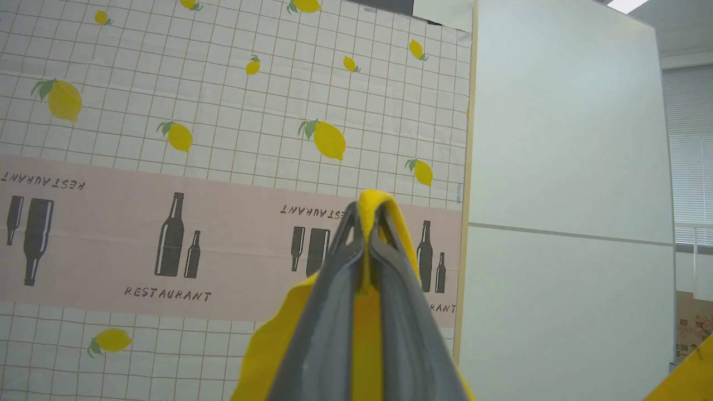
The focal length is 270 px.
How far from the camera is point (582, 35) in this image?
3.421 feet

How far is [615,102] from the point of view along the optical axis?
104.7cm

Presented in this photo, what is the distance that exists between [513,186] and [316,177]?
68.9 centimetres

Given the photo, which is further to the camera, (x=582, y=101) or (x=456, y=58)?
(x=582, y=101)

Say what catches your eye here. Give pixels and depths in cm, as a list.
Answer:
- wall cloth (222, 139): 60.3 cm
- plain white panel (567, 167): 97.0 cm

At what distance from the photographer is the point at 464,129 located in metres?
0.739

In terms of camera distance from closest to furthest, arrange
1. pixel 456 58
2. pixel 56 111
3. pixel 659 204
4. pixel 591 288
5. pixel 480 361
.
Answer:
pixel 56 111
pixel 456 58
pixel 480 361
pixel 591 288
pixel 659 204

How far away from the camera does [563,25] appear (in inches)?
40.42

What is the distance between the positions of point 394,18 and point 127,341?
0.987m

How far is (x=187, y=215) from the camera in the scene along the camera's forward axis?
22.59 inches

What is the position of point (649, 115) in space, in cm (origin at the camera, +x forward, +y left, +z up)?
(108.3, -124.2, 31.7)

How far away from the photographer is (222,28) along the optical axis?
2.068ft

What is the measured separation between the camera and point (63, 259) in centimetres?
52.0

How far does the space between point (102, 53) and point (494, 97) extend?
1.095 meters

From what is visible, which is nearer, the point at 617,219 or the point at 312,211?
the point at 312,211

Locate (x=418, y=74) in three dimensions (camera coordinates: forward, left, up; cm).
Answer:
(72.8, -16.9, 31.2)

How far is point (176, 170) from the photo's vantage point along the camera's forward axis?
57.8 centimetres

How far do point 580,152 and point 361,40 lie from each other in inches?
35.57
